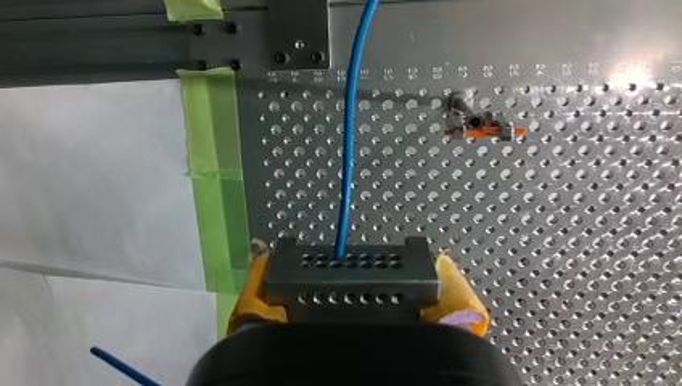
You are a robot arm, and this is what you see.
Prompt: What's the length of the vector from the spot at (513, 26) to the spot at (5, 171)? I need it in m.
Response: 0.497 meters

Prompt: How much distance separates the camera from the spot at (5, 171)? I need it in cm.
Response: 48.9 centimeters

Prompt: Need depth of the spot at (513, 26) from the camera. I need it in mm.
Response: 380 millimeters

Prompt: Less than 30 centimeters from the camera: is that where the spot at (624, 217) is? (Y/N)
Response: N

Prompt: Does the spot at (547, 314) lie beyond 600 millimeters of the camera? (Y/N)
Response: N

